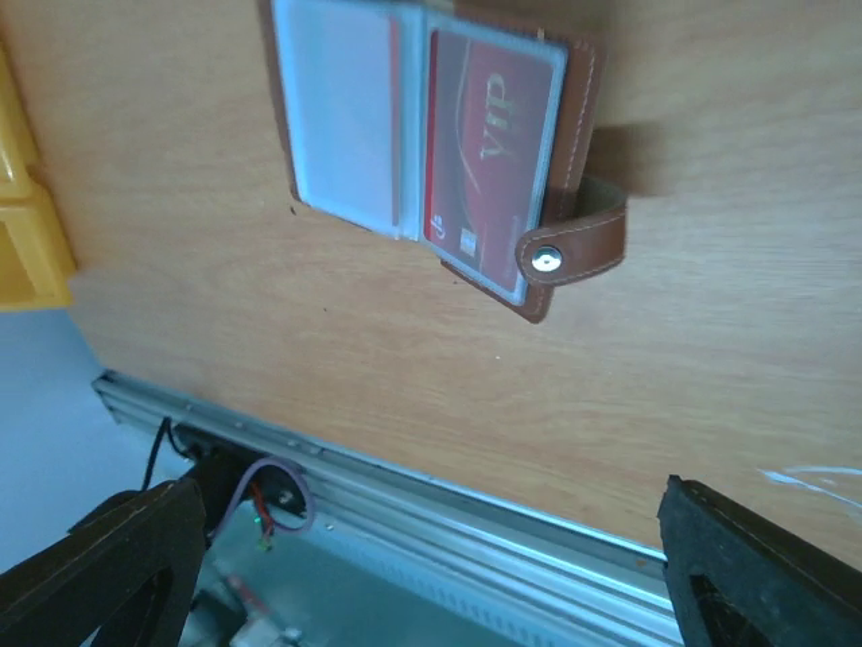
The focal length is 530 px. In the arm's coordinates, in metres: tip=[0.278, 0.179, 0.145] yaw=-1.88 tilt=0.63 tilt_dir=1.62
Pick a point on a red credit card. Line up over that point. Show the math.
Red credit card: pixel (489, 90)
Going straight down, the gripper lands at: (633, 242)
Offset right in the picture ≈ -0.056 m
Offset up in the picture ≈ 0.039 m
Picture right, in the arm's axes = (cos(yaw), sin(yaw)) = (cos(-1.88), sin(-1.88)) = (-0.304, -0.953)
Picture up, in the arm's axes = (-sin(yaw), cos(yaw)) = (0.953, -0.304)
Move = offset right × picture right + offset up × picture up = -0.056 × (-0.304, -0.953) + 0.039 × (0.953, -0.304) = (0.054, 0.042) m
Goal = tip + move = (0.278, 0.179) + (0.054, 0.042) = (0.332, 0.221) m
Distance to move = √(0.054² + 0.042²) = 0.068 m
Lined up to begin with (within 0.02 m)? 0.068 ≥ 0.02, so no
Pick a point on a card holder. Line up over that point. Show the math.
Card holder: pixel (441, 127)
Going straight down, the gripper lands at: (633, 242)
Offset right in the picture ≈ -0.078 m
Offset up in the picture ≈ 0.021 m
Picture right, in the arm's axes = (cos(yaw), sin(yaw)) = (cos(-1.88), sin(-1.88)) = (-0.304, -0.953)
Picture up, in the arm's axes = (-sin(yaw), cos(yaw)) = (0.953, -0.304)
Move = offset right × picture right + offset up × picture up = -0.078 × (-0.304, -0.953) + 0.021 × (0.953, -0.304) = (0.044, 0.068) m
Goal = tip + move = (0.278, 0.179) + (0.044, 0.068) = (0.322, 0.247) m
Distance to move = √(0.044² + 0.068²) = 0.081 m
Lined up to begin with (within 0.02 m)? 0.081 ≥ 0.02, so no
